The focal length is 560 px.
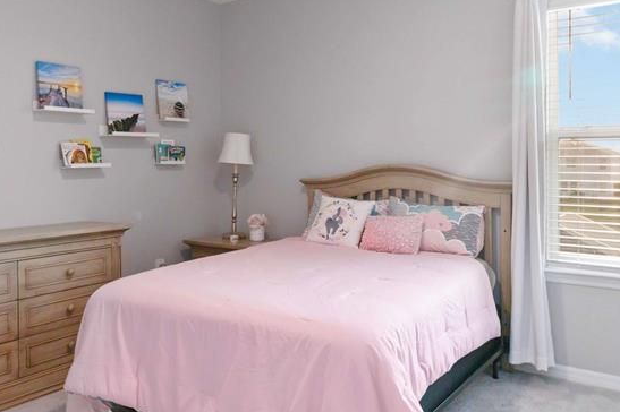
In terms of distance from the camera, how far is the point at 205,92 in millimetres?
4585

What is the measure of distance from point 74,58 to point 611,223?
3386 millimetres

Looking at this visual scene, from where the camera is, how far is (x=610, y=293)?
320cm

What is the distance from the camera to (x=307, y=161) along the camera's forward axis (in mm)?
4309

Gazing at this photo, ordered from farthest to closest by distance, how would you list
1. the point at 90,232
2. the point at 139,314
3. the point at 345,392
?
the point at 90,232 → the point at 139,314 → the point at 345,392

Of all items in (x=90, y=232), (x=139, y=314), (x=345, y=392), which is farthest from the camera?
(x=90, y=232)

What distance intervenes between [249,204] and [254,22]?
4.93 feet

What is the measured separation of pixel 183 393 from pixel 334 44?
285 centimetres

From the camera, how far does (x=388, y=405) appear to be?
1720 mm

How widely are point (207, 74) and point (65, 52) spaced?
4.49 ft

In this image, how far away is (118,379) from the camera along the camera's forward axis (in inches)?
88.4

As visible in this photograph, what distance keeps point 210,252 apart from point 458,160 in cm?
188

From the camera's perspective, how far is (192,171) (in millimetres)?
4488

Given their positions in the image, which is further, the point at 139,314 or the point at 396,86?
the point at 396,86

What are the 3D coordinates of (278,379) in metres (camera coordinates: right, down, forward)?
(-0.11, 0.58, 1.89)

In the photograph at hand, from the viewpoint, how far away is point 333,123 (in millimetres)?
4168

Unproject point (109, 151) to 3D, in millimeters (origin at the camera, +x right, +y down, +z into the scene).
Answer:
(-1402, -385, 3785)

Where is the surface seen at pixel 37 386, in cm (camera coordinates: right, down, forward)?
(-145, 96, 292)

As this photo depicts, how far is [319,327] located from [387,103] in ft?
7.78

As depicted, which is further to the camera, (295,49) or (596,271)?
(295,49)

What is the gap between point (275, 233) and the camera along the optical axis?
451cm

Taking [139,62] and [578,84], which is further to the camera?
[139,62]

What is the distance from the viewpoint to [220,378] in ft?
6.59
